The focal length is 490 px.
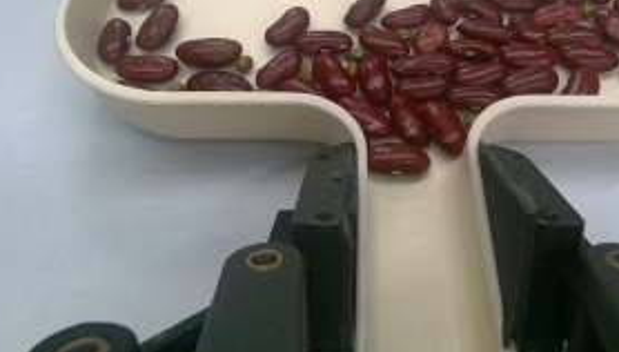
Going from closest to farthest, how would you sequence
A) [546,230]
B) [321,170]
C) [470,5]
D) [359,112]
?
[546,230], [321,170], [359,112], [470,5]

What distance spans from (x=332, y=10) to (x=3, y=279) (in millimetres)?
107

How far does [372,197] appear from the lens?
102 millimetres

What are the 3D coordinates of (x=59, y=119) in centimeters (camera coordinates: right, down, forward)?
(-6.7, -1.5, 13.9)

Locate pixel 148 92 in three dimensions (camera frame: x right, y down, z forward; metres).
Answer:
(-0.031, -0.016, 0.099)

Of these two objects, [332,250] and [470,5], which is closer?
[332,250]

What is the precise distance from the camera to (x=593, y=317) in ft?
0.195

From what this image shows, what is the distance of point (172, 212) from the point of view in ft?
0.399

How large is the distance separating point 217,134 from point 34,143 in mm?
55

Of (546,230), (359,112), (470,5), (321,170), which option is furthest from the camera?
(470,5)

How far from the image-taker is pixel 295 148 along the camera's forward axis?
12.4 centimetres

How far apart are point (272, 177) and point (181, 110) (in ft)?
0.106

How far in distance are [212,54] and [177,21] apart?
0.022 meters

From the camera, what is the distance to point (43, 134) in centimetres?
13.7

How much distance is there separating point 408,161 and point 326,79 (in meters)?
0.030

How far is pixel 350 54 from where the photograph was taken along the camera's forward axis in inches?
4.93

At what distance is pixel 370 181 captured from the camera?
0.339 feet

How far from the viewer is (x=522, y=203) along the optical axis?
7.0 centimetres

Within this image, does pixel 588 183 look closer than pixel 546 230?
No

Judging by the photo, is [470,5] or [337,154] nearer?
[337,154]

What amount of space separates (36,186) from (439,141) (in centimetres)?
10.0

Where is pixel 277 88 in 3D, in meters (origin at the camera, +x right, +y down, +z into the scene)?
(-0.007, -0.021, 0.119)

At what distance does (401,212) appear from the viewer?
99mm
